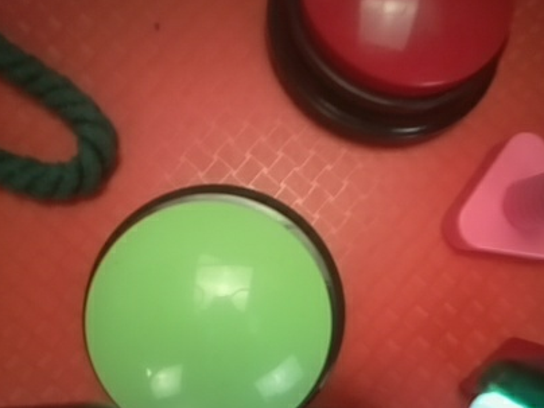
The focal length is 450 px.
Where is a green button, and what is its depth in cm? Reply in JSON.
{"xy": [216, 298], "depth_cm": 12.6}
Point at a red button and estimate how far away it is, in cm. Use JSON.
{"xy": [407, 15], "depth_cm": 13.6}
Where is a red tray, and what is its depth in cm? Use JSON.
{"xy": [152, 24], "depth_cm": 15.8}
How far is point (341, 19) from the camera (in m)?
0.14
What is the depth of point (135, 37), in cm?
15.8
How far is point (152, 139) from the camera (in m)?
0.16
